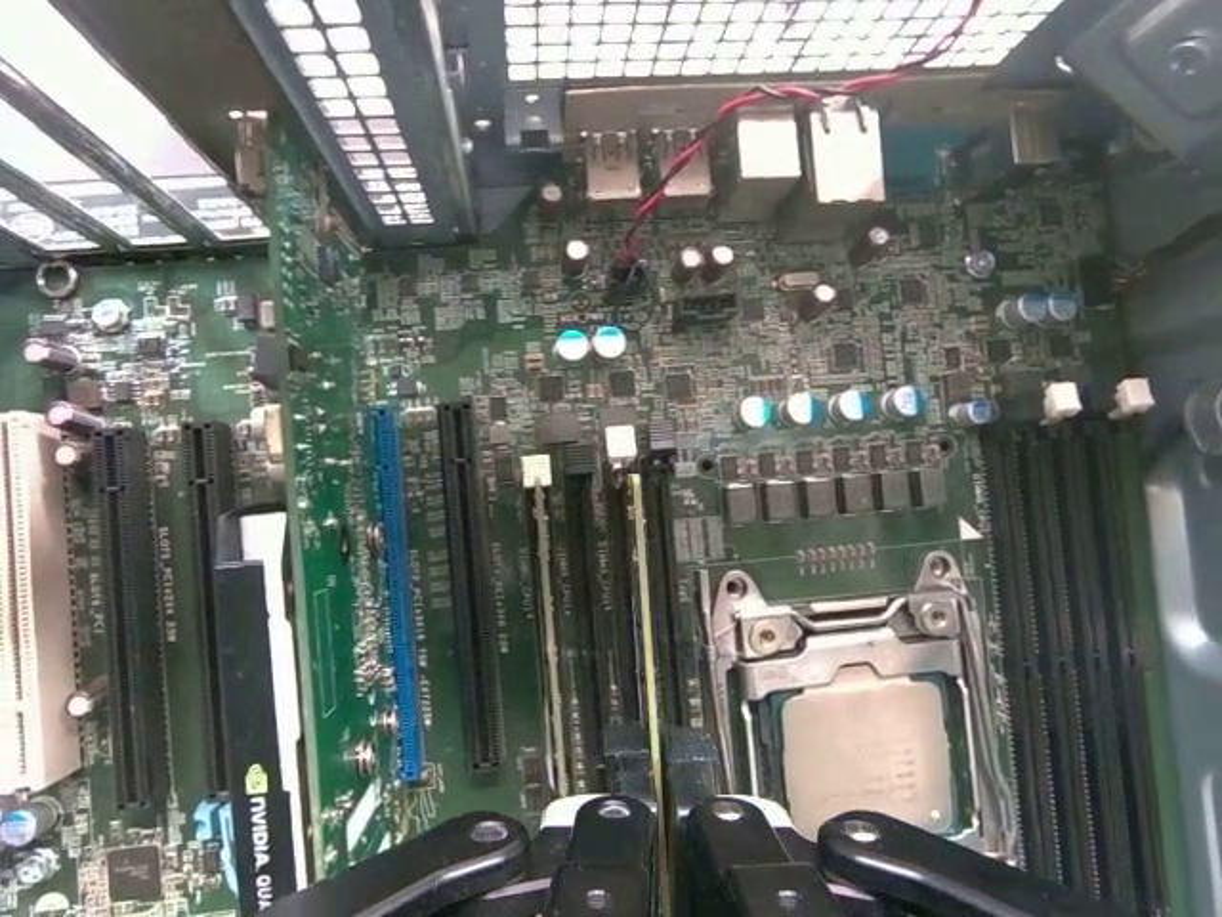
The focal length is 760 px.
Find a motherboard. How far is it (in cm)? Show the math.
Location: (736, 511)
Edges: (51, 525), (1141, 522)
Size in pixels = √((1141 − 51)² + (525 − 522)²) = 1090 px
True size ≈ 28.5 cm
Distance = focal length × true size ÷ size in pixels = 760 × 28.5 ÷ 1090 = 19.9 cm
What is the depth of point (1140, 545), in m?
0.209
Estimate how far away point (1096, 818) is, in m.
0.202
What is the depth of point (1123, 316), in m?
0.211
